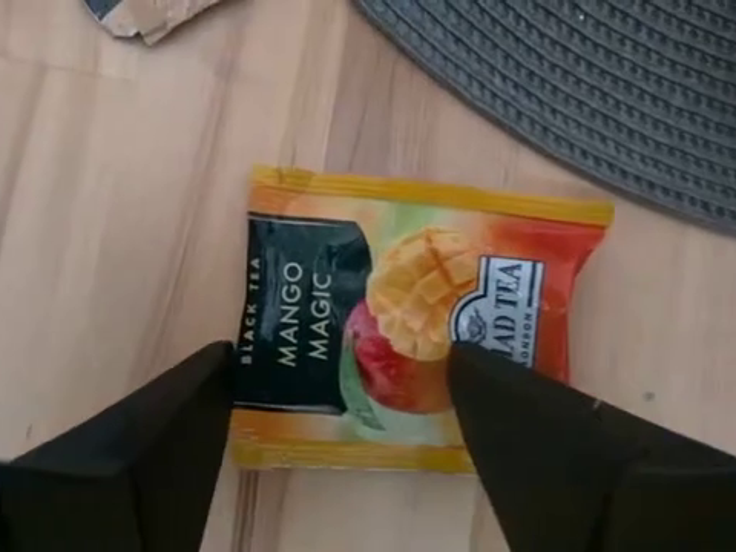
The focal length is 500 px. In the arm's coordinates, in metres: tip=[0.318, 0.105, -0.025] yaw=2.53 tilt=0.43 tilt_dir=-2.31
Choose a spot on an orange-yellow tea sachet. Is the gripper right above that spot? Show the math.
Orange-yellow tea sachet: at (404, 267)
Spot straight below the gripper: (345, 366)
Error right in the image ~ 0.007 m
Error up in the image ~ 0.020 m
Image right, in the arm's axes = (cos(yaw), sin(yaw)) = (cos(2.53), sin(2.53)) = (-0.819, 0.574)
Image up, in the arm's axes = (-sin(yaw), cos(yaw)) = (-0.574, -0.819)
Move = error right * image right + error up * image up = 0.007 * (-0.819, 0.574) + 0.020 * (-0.574, -0.819) = (-0.017, -0.012) m
Target = tip + move = (0.318, 0.105) + (-0.017, -0.012) = (0.301, 0.093) m
Distance to move = sqrt((-0.017)**2 + (-0.012)**2) = 0.021 m
Lined up (within 0.02 m)? 0.021 >= 0.02, so no
